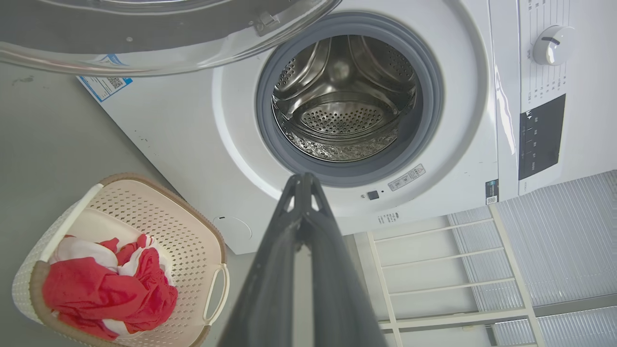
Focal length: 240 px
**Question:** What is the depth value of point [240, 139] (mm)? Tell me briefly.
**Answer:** Seen from the camera, point [240, 139] lies at a depth of 515 millimetres.

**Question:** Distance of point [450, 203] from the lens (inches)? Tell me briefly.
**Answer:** Seen from the camera, point [450, 203] lies at a depth of 20.8 inches.

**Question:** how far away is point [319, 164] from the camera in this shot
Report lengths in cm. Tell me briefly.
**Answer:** The depth of point [319, 164] is 57.4 centimetres.

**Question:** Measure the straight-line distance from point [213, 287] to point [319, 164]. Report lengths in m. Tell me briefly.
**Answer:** distance from point [213, 287] to point [319, 164] is roughly 0.353 metres

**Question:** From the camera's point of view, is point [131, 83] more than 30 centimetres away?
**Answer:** Yes

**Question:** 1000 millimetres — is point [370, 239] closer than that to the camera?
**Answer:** No

